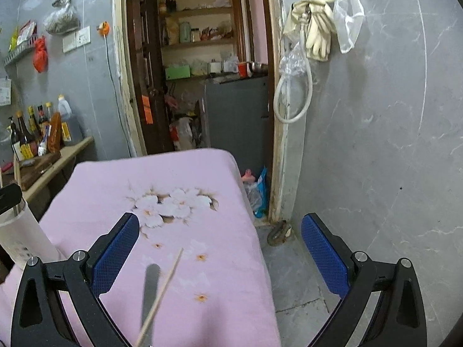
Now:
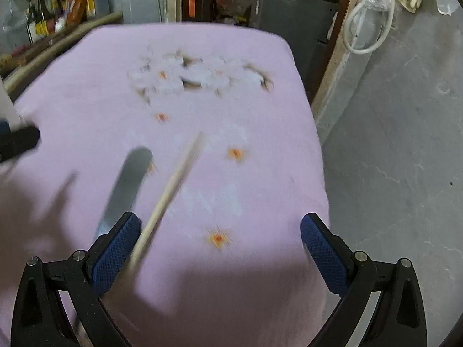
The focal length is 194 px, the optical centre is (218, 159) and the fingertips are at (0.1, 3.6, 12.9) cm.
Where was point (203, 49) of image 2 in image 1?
[168, 182]
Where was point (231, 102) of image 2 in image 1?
[193, 225]
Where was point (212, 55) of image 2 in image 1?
[175, 188]
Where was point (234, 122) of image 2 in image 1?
[197, 240]
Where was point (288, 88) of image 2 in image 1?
[229, 202]
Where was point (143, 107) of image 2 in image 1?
[144, 240]
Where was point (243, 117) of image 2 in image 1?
[202, 235]
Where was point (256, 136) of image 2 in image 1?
[210, 245]
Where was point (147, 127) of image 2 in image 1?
[151, 252]
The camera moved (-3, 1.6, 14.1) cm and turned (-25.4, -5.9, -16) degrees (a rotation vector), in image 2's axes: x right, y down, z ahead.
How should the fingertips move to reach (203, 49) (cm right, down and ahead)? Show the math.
In image 1: (168, 182)
Lens distortion: too large to triangulate
Depth ≈ 27.4 cm
Right of the camera ≈ -2.4 cm
Down from the camera ≈ -17.6 cm
From the fingertips = (right, down, depth) - fingertips = (-2.4, -17.6, 27.4) - (0.1, 3.6, 12.9) = (-2.5, -21.2, 14.5) cm
Between the fingers? no
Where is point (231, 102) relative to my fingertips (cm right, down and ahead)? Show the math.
In image 1: (193, 225)
Lens distortion: too large to triangulate
Depth ≈ 18.8 cm
Right of the camera ≈ 1.3 cm
Down from the camera ≈ -5.8 cm
From the fingertips = (right, down, depth) - fingertips = (1.3, -5.8, 18.8) - (0.1, 3.6, 12.9) = (1.2, -9.4, 5.9) cm
Between the fingers? no
